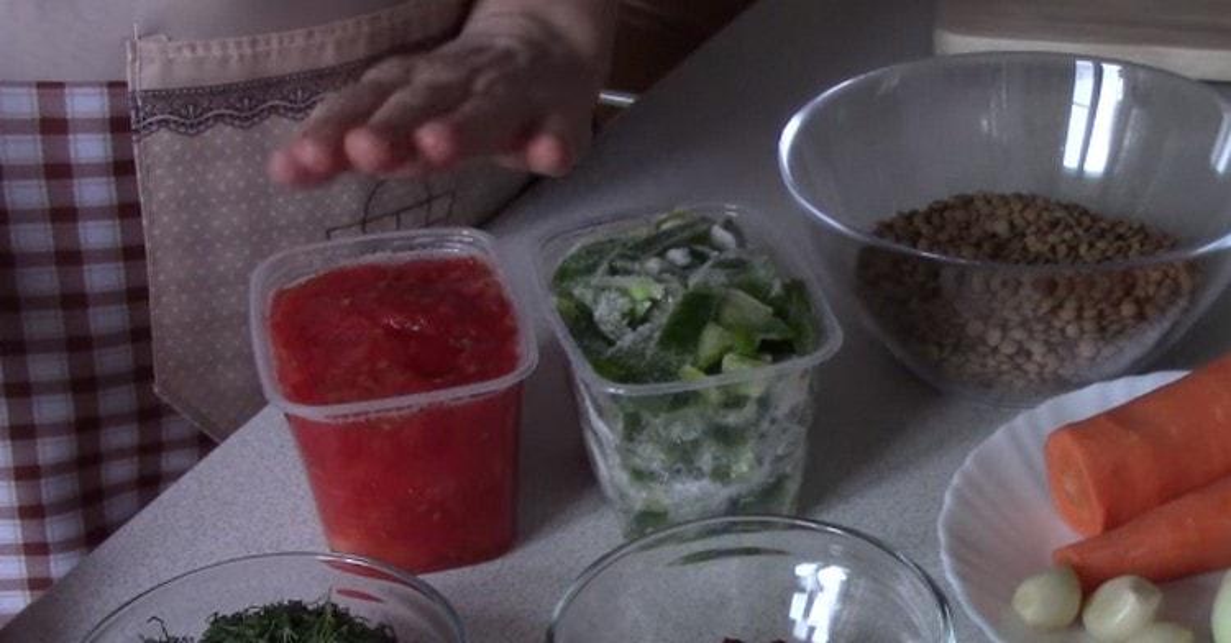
Tell me the distance from the viewpoint to the tomato puree in container at pixel (402, 397). Use a full sentence. -> From where the picture was taken, the tomato puree in container at pixel (402, 397) is about 0.974 metres away.
Tell me the distance from the viewpoint to the clear plastic container with pepper at pixel (688, 360). Use a full sentence. -> From where the picture was taken, the clear plastic container with pepper at pixel (688, 360) is about 0.998 metres away.
Tell me the distance from the viewpoint to the spot at (640, 405). Use a full sentence. -> From where the picture was taken, the spot at (640, 405) is about 0.986 metres away.
Tell me the distance from the viewpoint to the plastic container at pixel (412, 438). Use a full sentence. -> From where the picture was taken, the plastic container at pixel (412, 438) is about 0.981 metres away.
Tell me the distance from the viewpoint to the spot at (209, 43). Use a full sentence. -> From where the picture was taken, the spot at (209, 43) is about 1.170 metres away.
Tell me the distance from the viewpoint to the spot at (1190, 460). Use a full sentence. -> From where the picture was taken, the spot at (1190, 460) is about 1.028 metres away.
